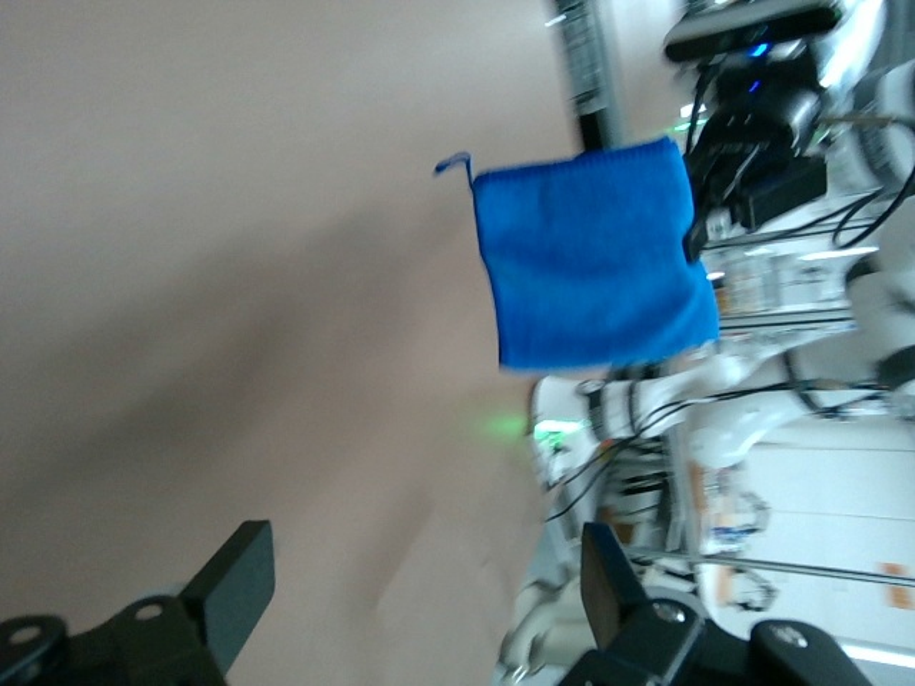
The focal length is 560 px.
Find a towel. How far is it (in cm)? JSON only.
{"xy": [595, 285], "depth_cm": 37.8}
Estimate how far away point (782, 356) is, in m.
0.800
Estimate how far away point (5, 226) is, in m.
0.376
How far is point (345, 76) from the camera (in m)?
0.692
